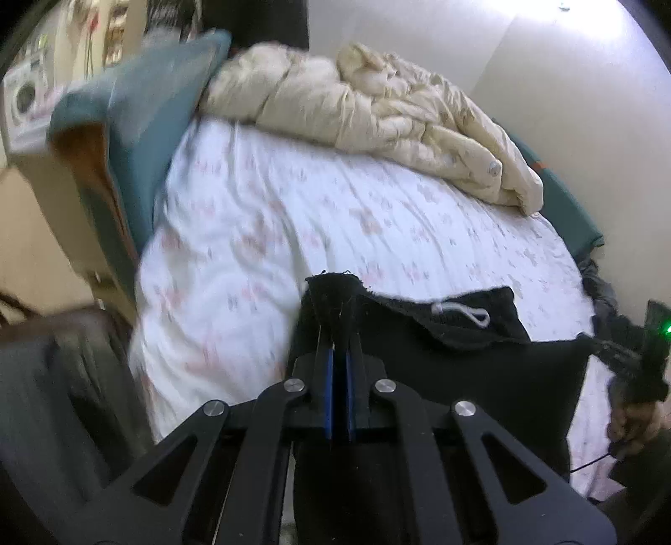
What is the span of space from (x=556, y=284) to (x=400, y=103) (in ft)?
2.475

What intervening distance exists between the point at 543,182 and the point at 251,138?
4.066 ft

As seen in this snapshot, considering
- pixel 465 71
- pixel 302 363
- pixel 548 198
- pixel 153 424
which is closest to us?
pixel 302 363

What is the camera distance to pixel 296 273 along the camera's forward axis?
0.337 meters

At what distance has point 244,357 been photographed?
0.781 feet

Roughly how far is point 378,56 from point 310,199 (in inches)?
21.66

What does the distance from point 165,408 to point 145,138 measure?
0.260 m

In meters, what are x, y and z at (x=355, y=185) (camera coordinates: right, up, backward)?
(0.039, 0.175, -0.512)

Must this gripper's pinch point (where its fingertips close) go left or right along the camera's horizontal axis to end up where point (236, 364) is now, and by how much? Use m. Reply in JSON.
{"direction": "left", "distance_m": 0.097}

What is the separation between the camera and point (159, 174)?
0.890ft

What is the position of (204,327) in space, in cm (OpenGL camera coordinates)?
(-13.2, -5.8, -23.1)

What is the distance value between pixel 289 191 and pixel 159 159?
0.727ft

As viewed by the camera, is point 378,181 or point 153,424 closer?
point 153,424

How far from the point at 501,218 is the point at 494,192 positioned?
9.2 centimetres

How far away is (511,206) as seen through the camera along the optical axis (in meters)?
0.832

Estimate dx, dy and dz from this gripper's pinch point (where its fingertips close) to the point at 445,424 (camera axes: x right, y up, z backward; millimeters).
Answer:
(33, -11, 68)

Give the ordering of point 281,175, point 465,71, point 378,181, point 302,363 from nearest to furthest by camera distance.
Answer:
point 302,363
point 281,175
point 378,181
point 465,71

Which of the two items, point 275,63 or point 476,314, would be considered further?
point 275,63

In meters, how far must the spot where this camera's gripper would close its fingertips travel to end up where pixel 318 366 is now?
0.041

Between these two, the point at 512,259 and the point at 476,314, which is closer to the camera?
the point at 476,314

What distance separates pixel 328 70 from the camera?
52.3 cm

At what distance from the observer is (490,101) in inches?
45.76

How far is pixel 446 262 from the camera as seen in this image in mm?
458

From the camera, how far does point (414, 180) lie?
2.060ft

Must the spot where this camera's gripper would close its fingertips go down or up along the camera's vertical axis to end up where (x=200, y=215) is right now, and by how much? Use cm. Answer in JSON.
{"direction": "up", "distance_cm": 10.4}

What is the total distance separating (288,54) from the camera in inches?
22.50

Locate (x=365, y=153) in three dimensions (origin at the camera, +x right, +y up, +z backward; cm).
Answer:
(7.5, 30.0, -61.4)
